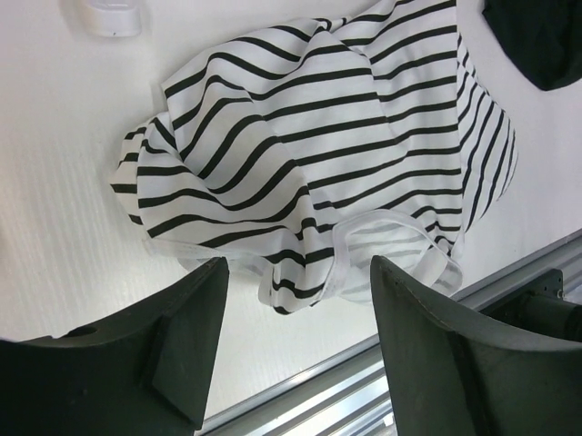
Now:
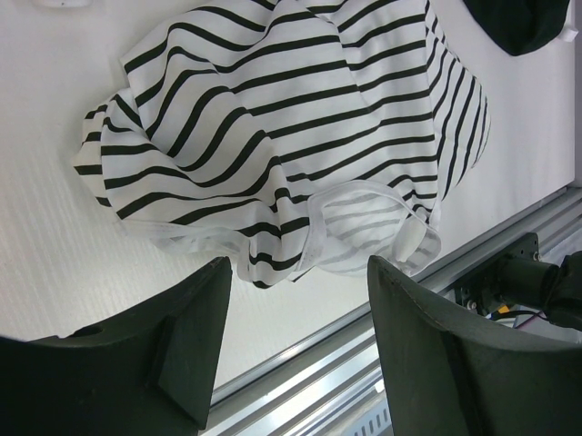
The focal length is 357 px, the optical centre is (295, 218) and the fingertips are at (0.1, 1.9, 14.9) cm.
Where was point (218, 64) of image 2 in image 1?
[253, 91]
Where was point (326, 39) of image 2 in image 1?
[359, 71]
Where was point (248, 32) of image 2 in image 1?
[284, 62]
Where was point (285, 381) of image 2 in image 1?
[297, 405]
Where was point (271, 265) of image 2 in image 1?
[293, 292]
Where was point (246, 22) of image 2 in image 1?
[283, 52]
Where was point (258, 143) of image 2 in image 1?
[288, 173]
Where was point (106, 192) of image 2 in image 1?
[139, 210]
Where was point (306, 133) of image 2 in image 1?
[333, 162]
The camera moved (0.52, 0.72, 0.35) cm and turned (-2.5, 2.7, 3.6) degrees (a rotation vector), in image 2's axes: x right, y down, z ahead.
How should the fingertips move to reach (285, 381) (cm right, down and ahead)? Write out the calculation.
Match in image 1: (297, 405)
Lens distortion: small
Corrected for the turn = (297, 405) rotated by (2.5, -2.7, -3.6) degrees = (291, 386)
Parallax in x = 291 - 285 = 6 px, too small to triangulate
Depth by eye: about 31.9 cm
Right of the camera = (x - centre x) * depth / focal length = (285 - 295) * 31.9 / 357 = -0.9 cm
Down from the camera = (y - centre y) * depth / focal length = (381 - 218) * 31.9 / 357 = 14.6 cm
From the fingertips = (right, down, depth) - fingertips = (-0.9, 14.6, 31.9) - (0.1, 1.9, 14.9) = (-1.0, 12.7, 17.0) cm
Would closing now pinch that exact spot? no
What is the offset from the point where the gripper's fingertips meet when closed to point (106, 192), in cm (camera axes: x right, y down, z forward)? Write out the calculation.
Match in image 1: (139, 210)
Lens distortion: small
Corrected for the turn = (139, 210) rotated by (2.5, -2.7, -3.6) degrees = (118, 205)
Parallax in y = 205 - 192 = 13 px
Pixels from centre = 205 - 218 = -13 px
Depth = (focal length * move down - pixels from centre * move ahead) / parallax = (357 * 0.72 - (-13) * 0.35) / 13 = (257.04 - (-4.55)) / 13 = 261.59 / 13 = 20.1 cm
Right of the camera = (x - centre x) * depth / focal length = (106 - 295) * 20.1 / 357 = -10.6 cm
Down from the camera = (y - centre y) * depth / focal length = (192 - 218) * 20.1 / 357 = -1.5 cm
From the fingertips = (right, down, depth) - fingertips = (-10.6, -1.5, 20.1) - (0.1, 1.9, 14.9) = (-10.7, -3.4, 5.2) cm
Would closing now pinch that exact spot? no
